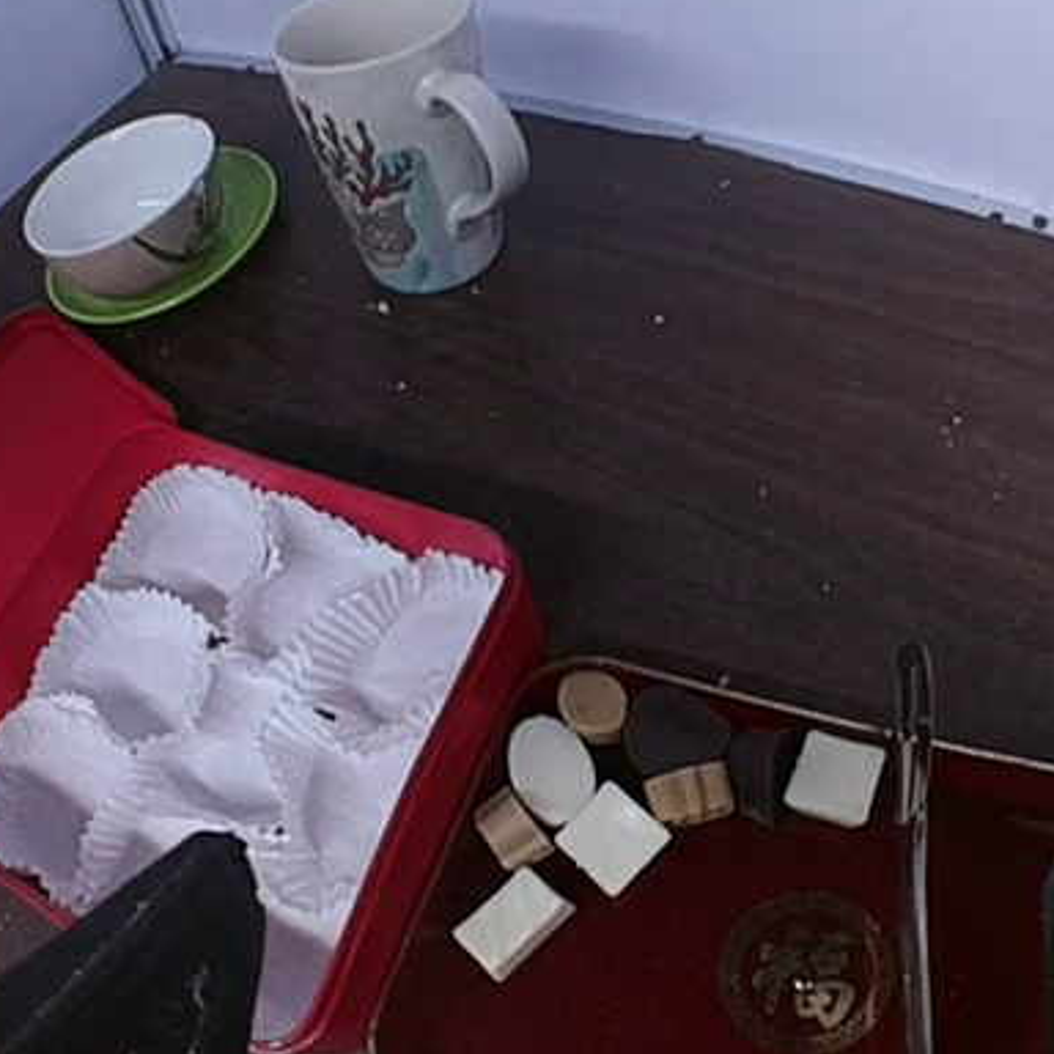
1. How much jaw opening does the chocolate at [679, 731] require?
Roughly 3.3 cm
2. distance from camera to the red tray at [665, 973]?
Roughly 25.5 cm
3. Give the depth of the chocolate at [679, 731] relative to the camera.
Roughly 29.0 cm
